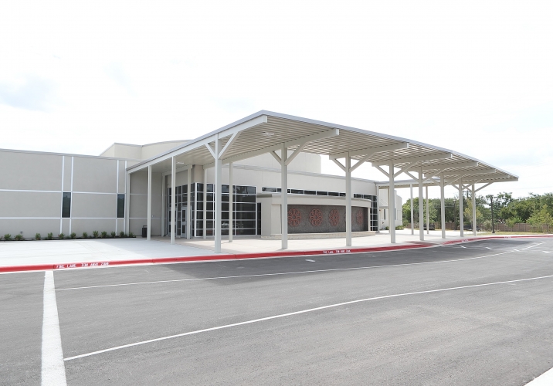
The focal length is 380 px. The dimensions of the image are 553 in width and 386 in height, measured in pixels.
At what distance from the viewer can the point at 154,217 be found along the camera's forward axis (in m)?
31.0

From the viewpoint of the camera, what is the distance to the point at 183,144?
20.9 meters

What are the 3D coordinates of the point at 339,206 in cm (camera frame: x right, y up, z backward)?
(497, -107, -3020)

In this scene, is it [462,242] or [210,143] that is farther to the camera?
[462,242]

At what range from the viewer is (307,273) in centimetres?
1163

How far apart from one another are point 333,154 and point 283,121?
871 cm

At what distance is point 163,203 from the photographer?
3106cm

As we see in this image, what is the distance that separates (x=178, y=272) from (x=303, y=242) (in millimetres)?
13203

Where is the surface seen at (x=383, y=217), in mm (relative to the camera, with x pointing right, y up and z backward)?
(13311, -3028, -47594)

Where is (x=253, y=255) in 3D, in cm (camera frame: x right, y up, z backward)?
(-96, -265, -1608)

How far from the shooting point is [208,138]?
18.4m

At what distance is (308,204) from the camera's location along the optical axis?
28.0 meters

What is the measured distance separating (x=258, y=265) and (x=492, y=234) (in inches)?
1364

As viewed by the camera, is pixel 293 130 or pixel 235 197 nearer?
pixel 293 130

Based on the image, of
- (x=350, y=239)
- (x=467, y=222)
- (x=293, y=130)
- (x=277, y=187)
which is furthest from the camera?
(x=467, y=222)

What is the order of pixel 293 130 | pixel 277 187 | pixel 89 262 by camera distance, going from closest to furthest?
pixel 89 262, pixel 293 130, pixel 277 187

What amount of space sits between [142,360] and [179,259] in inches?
405

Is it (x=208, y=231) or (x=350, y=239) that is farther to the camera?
(x=208, y=231)

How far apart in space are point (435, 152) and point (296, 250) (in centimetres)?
1122

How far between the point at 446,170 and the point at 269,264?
20.6m

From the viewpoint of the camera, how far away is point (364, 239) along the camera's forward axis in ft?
91.8

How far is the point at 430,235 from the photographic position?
35.8 m

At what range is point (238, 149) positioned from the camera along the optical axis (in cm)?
2122
